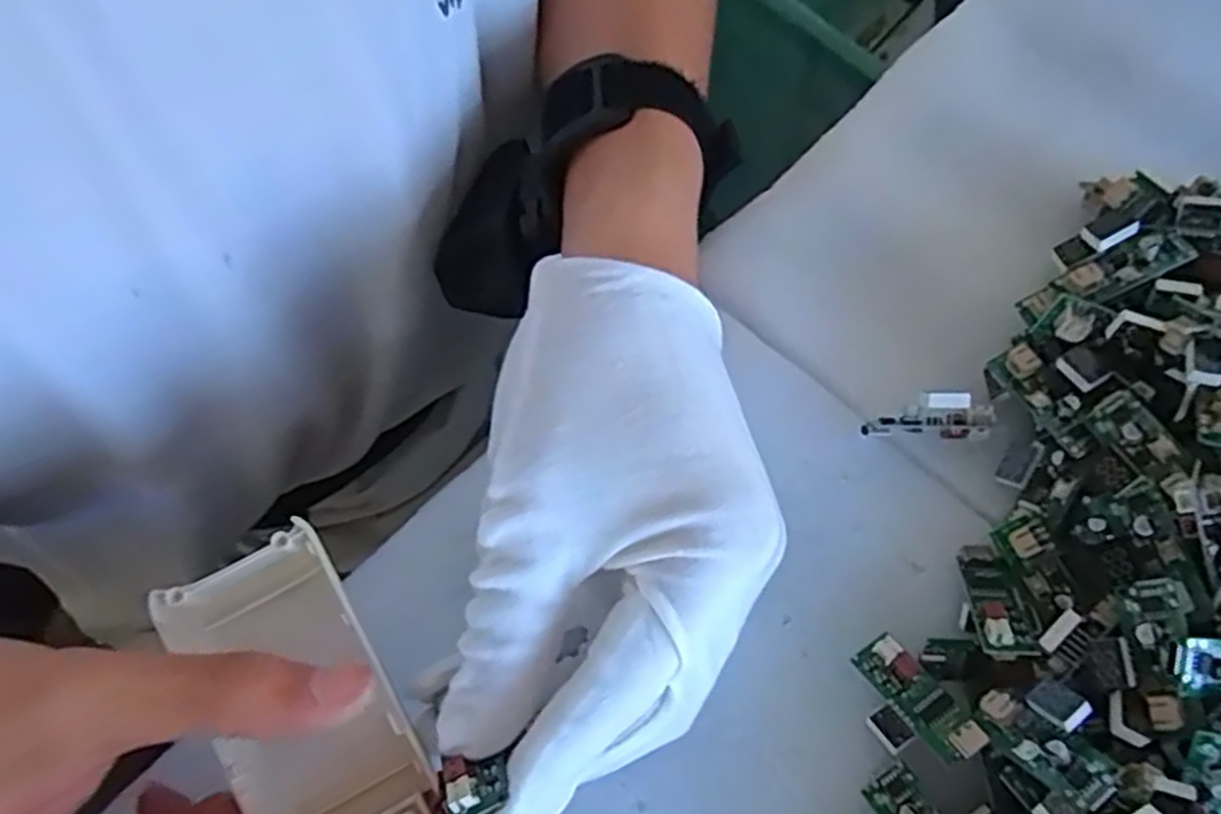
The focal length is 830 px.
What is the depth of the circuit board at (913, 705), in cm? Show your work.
Edges: (865, 646), (976, 755)
Physical size ~ 4.2 cm
Size in pixels = sqrt((976 - 865)**2 + (755 - 646)**2) = 156 px
Depth = focal length * physical size / size in pixels = 830 * 4.2 / 156 = 22.3 cm
